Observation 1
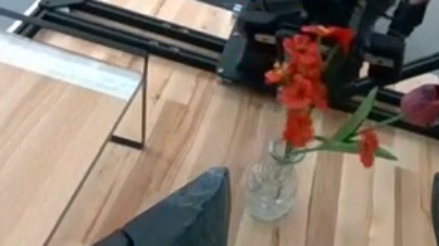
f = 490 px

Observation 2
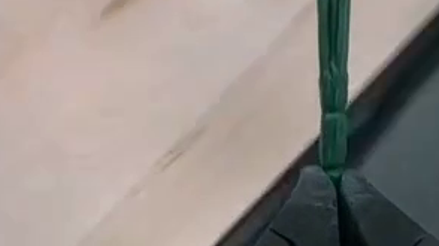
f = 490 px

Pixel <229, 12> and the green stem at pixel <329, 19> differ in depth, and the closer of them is the green stem at pixel <329, 19>.
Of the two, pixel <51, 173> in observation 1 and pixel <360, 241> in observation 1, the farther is pixel <360, 241> in observation 1.
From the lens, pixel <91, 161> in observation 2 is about 26.1cm away.
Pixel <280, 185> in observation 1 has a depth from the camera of 63.2cm.
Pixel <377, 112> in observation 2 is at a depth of 24.9cm.
